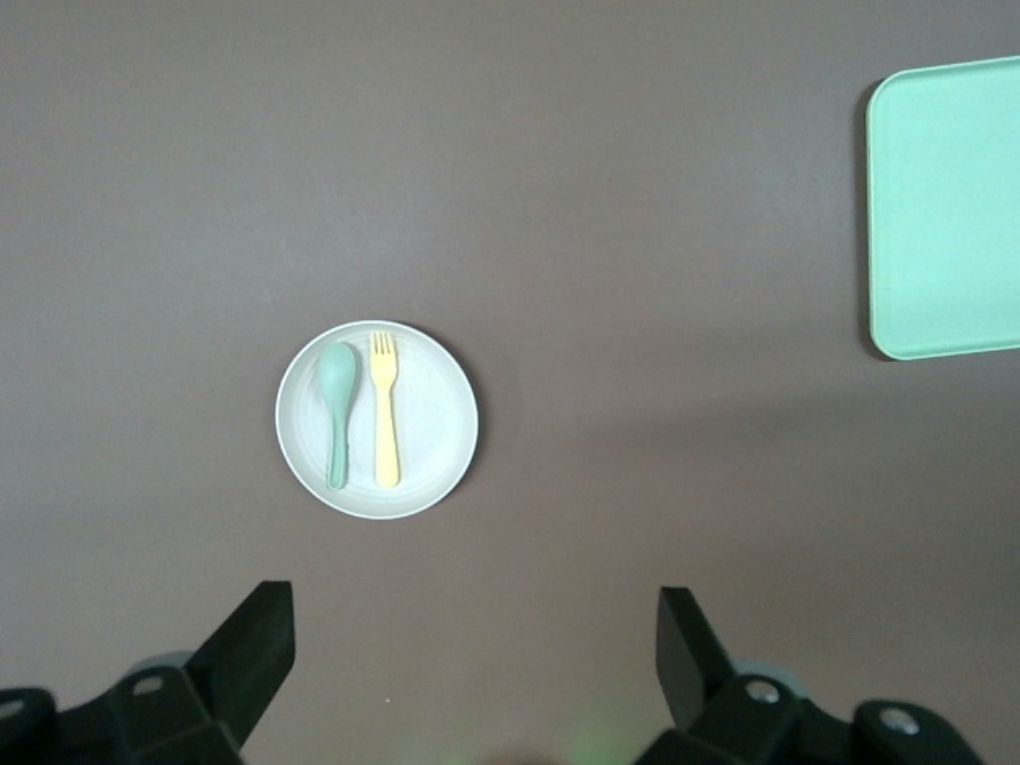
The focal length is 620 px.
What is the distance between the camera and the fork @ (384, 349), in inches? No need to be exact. 24
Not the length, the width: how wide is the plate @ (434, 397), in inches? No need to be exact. 8
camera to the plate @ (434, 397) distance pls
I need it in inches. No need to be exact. 24
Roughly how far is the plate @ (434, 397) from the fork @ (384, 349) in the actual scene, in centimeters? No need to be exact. 7
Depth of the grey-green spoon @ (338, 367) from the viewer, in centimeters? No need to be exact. 60
